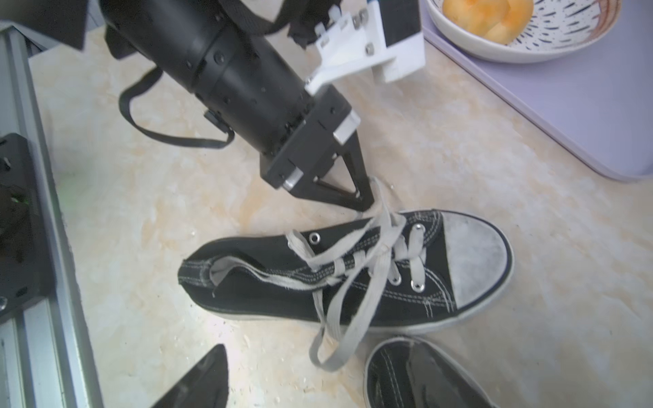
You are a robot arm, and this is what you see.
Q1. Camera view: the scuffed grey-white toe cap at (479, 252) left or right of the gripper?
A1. right

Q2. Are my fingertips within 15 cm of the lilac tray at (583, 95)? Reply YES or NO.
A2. NO

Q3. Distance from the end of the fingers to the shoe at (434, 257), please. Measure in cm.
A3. 12.2 cm

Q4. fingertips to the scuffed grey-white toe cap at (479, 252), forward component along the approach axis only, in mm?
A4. 85 mm

